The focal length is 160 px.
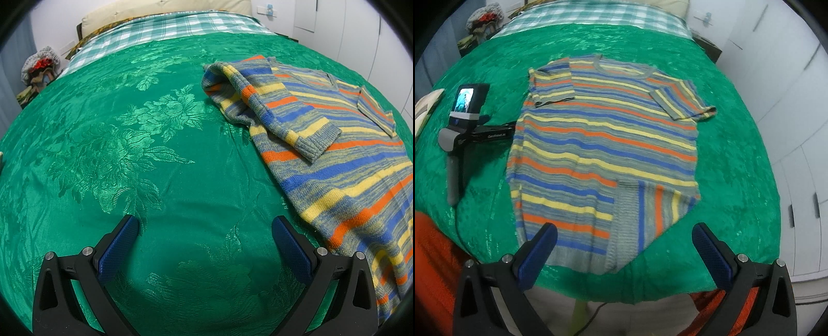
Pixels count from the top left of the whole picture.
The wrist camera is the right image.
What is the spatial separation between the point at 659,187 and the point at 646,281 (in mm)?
141

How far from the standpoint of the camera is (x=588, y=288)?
17.0cm

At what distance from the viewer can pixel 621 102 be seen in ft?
1.001

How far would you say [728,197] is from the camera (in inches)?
10.13

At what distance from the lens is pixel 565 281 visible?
0.167m

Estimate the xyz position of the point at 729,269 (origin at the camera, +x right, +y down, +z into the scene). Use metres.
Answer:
(0.055, 0.049, 0.058)

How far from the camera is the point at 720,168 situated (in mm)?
281

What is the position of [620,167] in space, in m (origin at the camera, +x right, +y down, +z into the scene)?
(-0.004, -0.012, 0.241)

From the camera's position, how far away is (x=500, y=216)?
0.591ft

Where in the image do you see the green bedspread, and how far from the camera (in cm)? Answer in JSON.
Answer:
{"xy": [735, 160], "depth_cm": 29.8}

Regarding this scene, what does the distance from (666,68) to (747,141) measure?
337 millimetres

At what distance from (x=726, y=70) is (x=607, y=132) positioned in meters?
1.911

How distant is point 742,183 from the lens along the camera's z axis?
27.5cm

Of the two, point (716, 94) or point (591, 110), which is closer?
point (591, 110)

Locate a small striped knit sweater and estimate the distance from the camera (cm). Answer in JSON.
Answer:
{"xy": [606, 144], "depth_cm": 25.3}

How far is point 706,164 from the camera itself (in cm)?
27.9

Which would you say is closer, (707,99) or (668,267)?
(668,267)

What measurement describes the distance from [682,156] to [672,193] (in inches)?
3.17

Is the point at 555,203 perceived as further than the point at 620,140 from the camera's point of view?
No
